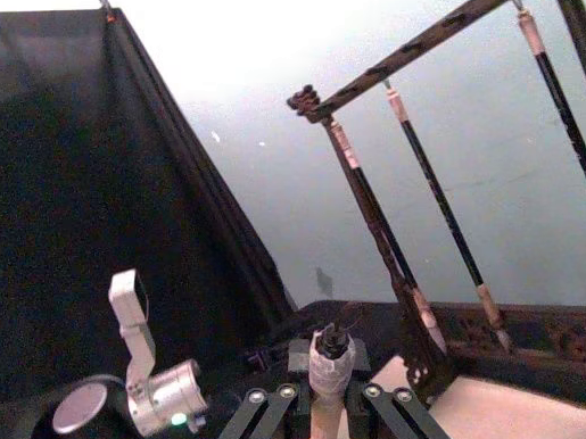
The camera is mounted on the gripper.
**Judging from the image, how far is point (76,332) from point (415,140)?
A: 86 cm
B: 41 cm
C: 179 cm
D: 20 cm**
A: 86 cm

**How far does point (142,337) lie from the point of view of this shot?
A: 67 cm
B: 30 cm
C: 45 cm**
C: 45 cm

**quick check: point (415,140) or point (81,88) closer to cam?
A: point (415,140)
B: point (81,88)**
A: point (415,140)

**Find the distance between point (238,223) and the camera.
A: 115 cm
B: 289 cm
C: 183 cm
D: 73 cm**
A: 115 cm

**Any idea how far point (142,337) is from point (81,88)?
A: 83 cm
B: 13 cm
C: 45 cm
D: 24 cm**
A: 83 cm

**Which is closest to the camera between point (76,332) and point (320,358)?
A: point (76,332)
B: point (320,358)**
B: point (320,358)

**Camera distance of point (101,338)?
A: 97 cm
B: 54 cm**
A: 97 cm

